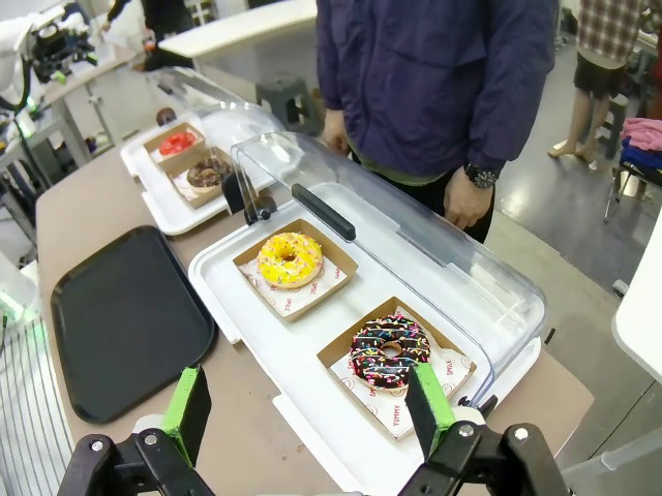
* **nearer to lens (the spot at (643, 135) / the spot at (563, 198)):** The spot at (643, 135).
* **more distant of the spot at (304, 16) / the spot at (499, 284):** The spot at (304, 16).
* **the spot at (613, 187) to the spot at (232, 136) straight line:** 216 cm.
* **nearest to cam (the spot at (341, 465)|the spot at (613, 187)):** The spot at (341, 465).
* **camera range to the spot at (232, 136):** 56 cm.
